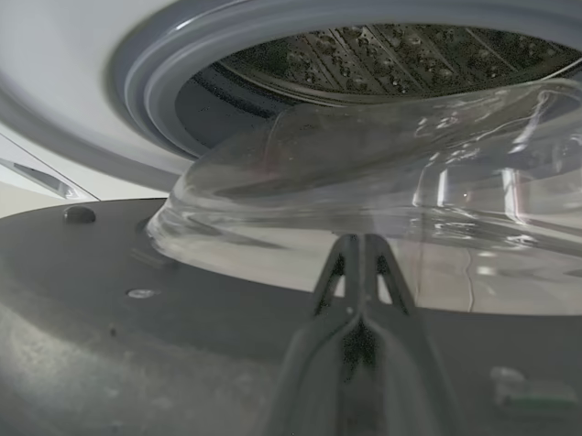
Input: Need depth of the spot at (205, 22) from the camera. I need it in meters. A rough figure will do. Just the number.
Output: 0.18
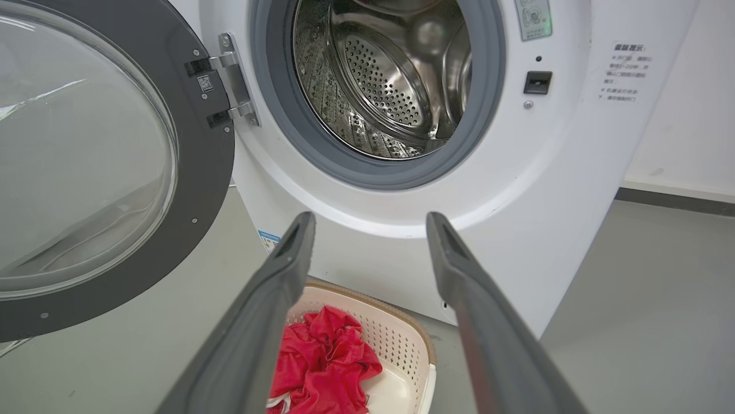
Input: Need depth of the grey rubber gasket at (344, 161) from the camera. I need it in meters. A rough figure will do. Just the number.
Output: 0.48
